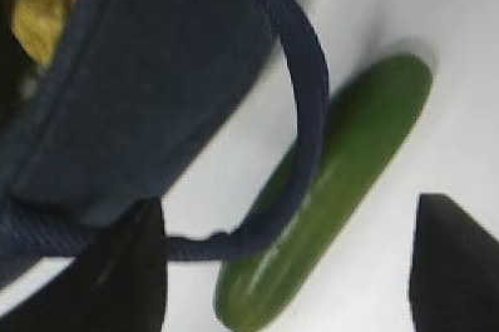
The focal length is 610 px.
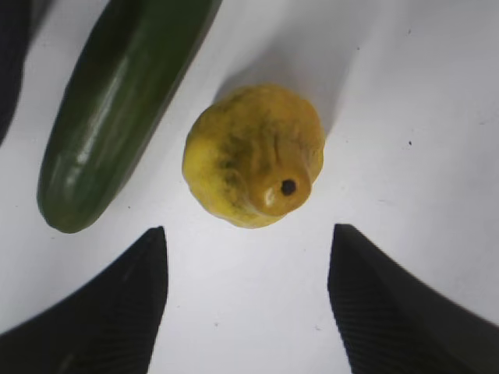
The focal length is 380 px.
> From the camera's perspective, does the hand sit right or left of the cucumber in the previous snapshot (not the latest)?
left
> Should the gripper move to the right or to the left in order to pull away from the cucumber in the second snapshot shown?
right
